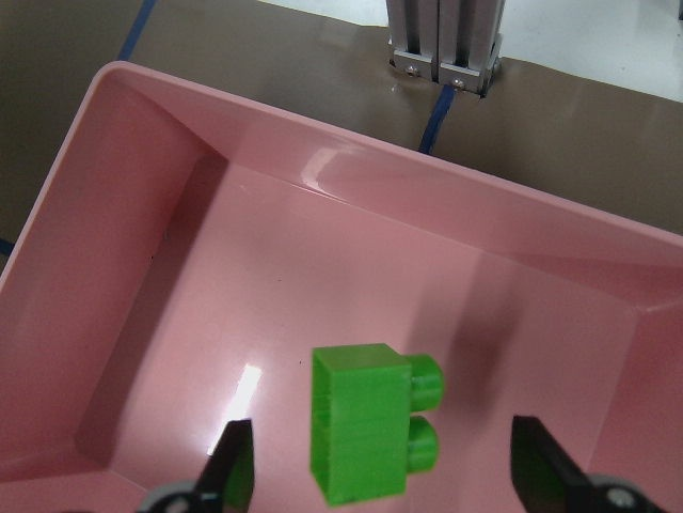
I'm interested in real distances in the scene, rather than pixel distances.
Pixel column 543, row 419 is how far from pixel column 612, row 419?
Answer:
36 millimetres
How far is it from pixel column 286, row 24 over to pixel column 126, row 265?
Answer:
207 millimetres
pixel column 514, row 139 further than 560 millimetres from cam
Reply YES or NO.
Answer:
NO
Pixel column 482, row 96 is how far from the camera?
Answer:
327 millimetres
